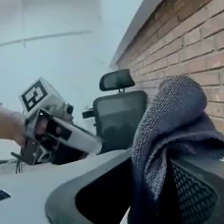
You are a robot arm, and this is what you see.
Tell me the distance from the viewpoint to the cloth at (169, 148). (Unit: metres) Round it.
0.09 m
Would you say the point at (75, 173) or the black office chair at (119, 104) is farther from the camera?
the black office chair at (119, 104)
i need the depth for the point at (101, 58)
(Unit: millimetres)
2534 mm
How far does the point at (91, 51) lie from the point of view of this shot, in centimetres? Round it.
249 cm
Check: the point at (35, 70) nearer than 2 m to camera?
no
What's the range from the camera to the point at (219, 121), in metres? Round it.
0.44 m
